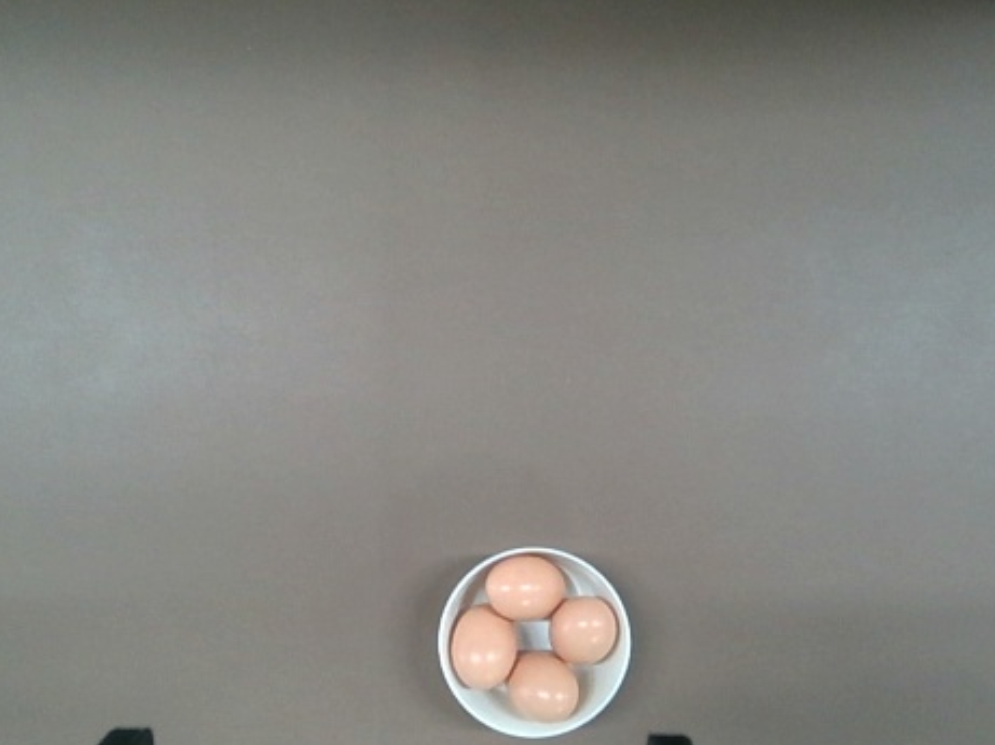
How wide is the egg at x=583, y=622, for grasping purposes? 40 millimetres
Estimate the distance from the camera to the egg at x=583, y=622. 521 millimetres
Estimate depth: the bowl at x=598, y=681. 530 millimetres
